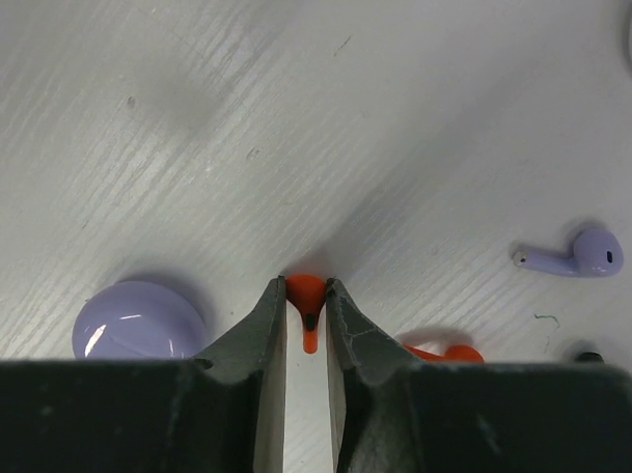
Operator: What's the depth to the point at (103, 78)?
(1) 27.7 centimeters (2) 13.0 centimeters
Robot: 2
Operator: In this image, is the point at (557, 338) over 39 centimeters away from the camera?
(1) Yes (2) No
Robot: 2
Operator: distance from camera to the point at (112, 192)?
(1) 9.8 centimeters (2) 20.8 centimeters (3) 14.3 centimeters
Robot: 3
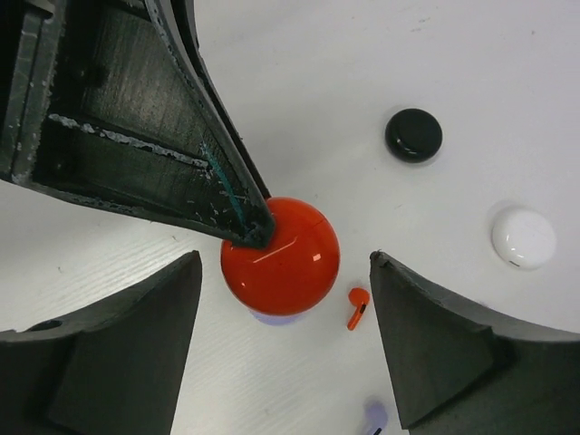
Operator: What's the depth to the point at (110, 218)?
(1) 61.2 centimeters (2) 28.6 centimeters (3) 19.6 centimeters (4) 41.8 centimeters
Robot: 2
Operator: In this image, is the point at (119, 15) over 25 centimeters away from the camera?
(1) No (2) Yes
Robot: 1
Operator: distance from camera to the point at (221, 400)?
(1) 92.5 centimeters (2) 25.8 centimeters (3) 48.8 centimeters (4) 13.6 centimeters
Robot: 2
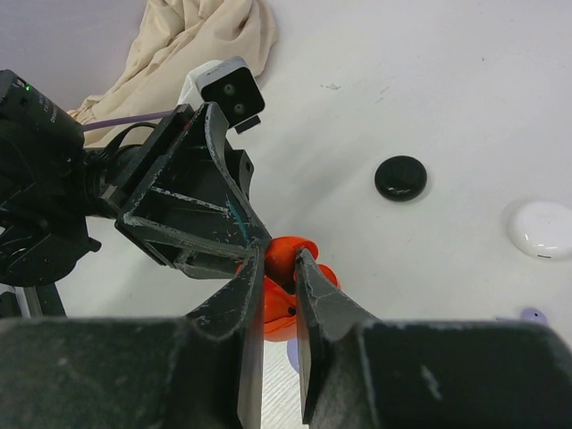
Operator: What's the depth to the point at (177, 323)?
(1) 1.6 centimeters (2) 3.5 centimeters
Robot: 2
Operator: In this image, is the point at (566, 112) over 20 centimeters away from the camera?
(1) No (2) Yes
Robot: 2
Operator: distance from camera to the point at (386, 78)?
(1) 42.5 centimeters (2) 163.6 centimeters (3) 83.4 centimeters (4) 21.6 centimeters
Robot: 1
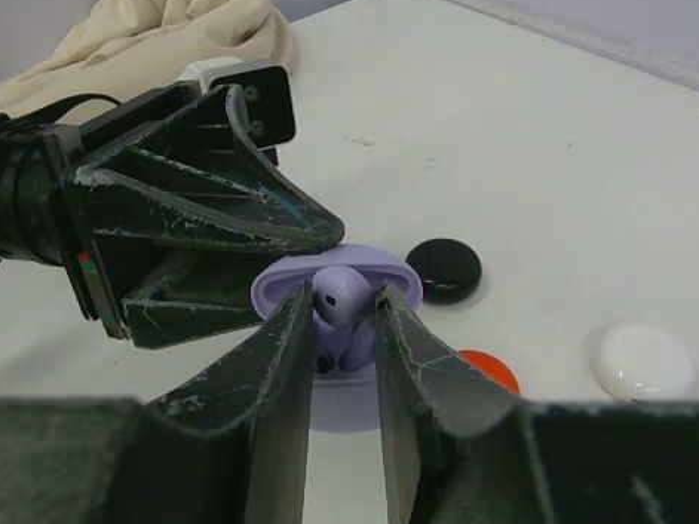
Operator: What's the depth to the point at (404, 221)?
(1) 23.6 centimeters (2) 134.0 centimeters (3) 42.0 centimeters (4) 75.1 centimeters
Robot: 3
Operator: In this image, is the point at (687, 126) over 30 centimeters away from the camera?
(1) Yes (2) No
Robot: 1
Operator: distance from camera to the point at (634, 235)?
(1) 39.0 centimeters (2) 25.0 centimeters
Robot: 1
